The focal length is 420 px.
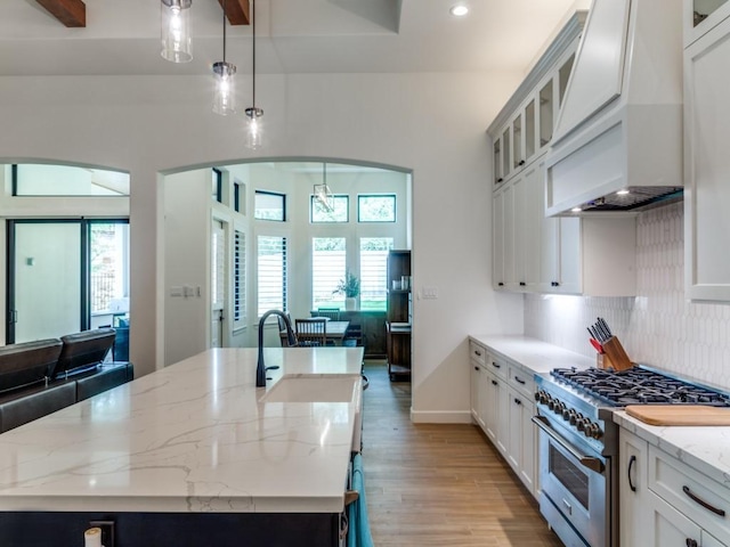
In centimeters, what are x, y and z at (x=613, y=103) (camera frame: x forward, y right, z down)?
(183, 108, -74)

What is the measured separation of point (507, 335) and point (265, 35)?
3557 mm

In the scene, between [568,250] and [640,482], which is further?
[568,250]

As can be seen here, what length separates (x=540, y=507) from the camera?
247cm

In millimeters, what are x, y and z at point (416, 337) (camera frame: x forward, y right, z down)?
(4281, 530, 658)

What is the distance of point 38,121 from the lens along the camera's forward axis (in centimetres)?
429

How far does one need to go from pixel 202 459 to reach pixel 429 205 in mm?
3528

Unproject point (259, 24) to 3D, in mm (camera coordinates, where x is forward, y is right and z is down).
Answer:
(3643, -916, -2164)

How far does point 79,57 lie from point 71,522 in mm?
4424

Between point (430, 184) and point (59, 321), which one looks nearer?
point (430, 184)

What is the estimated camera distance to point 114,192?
634cm

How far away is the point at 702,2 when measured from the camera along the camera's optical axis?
1.60 meters

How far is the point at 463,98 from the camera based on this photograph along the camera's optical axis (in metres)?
4.27

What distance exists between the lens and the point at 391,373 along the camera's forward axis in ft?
20.2

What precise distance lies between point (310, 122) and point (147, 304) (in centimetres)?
250

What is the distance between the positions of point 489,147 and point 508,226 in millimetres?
985

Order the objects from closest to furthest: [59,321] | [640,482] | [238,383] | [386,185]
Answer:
[640,482]
[238,383]
[59,321]
[386,185]

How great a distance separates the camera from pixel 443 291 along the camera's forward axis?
427 centimetres

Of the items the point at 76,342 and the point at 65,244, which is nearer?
the point at 76,342

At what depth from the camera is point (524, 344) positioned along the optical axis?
11.5 ft

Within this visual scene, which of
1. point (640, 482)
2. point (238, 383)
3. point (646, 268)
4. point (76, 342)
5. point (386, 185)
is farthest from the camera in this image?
point (386, 185)

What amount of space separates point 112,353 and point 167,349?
1.03 metres

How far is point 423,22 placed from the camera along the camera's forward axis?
3395mm
